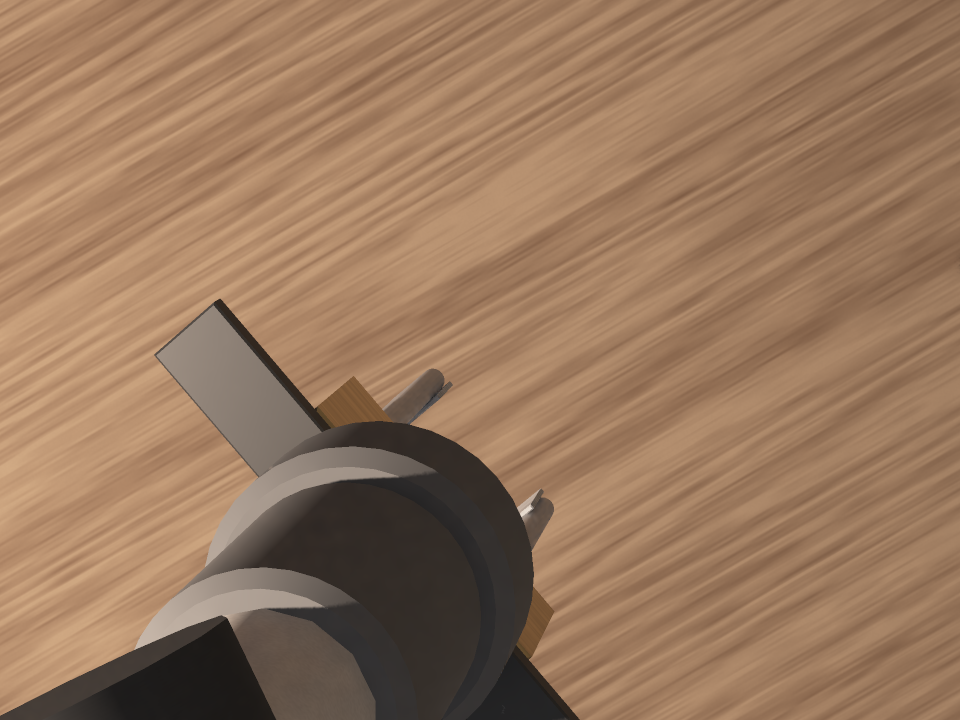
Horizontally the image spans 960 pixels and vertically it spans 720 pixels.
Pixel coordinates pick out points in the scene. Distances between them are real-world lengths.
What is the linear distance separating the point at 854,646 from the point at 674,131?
189 mm

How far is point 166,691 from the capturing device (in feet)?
1.173

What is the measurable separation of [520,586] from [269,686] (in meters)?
0.125

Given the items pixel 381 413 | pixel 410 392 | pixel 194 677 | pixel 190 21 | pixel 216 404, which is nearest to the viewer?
pixel 194 677

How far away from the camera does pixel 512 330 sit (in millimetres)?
891

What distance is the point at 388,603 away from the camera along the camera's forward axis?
1.486 ft

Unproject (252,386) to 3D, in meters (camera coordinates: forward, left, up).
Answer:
(0.549, 0.049, -0.006)

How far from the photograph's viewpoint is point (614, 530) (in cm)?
89.2

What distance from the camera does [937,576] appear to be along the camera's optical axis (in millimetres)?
891

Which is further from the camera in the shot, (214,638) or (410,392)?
(410,392)

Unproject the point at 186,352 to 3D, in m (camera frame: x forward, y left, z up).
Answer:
(0.550, 0.063, 0.002)

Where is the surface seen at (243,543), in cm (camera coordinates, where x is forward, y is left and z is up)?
(47.1, 4.3, -3.4)

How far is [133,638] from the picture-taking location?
896 millimetres

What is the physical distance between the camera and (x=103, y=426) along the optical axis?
0.894 meters

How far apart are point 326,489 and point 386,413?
0.095 metres

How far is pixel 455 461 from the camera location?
52.8cm

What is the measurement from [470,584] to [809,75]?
0.423 meters

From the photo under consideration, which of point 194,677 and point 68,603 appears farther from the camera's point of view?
point 68,603

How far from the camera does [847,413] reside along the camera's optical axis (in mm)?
889

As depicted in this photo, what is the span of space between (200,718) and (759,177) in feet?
1.825

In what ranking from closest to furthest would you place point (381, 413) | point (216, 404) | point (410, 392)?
point (216, 404)
point (381, 413)
point (410, 392)

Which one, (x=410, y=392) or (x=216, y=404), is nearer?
(x=216, y=404)
